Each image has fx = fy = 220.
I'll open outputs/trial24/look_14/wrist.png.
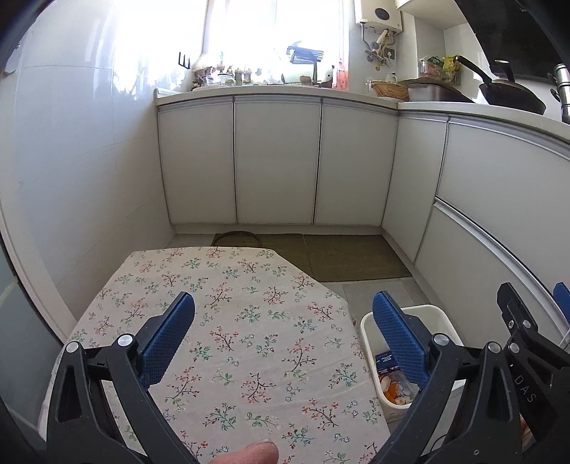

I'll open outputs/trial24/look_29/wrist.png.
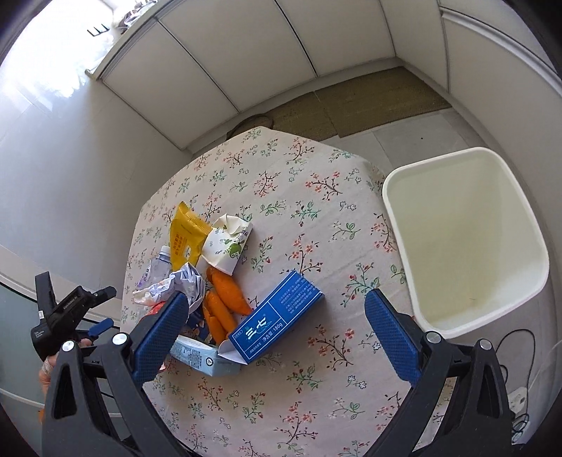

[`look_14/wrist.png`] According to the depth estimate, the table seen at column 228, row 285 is 478 millimetres from the camera.
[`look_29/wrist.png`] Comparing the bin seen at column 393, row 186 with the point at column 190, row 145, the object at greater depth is the point at column 190, row 145.
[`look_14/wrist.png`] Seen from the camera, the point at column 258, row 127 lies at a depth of 921 millimetres.
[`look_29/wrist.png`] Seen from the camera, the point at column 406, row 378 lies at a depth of 60 millimetres.
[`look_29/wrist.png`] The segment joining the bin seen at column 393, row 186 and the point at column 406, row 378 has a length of 255 millimetres.
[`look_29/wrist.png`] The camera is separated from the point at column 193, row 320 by 296 millimetres.
